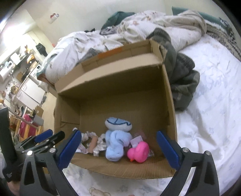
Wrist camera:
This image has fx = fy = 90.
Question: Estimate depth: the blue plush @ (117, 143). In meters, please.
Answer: 0.178

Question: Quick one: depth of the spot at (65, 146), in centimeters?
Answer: 7.1

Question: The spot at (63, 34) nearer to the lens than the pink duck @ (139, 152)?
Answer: no

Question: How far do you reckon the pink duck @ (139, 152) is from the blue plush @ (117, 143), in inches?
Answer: 1.9

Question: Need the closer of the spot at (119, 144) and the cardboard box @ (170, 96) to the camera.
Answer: cardboard box @ (170, 96)

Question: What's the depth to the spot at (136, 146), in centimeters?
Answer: 19.6

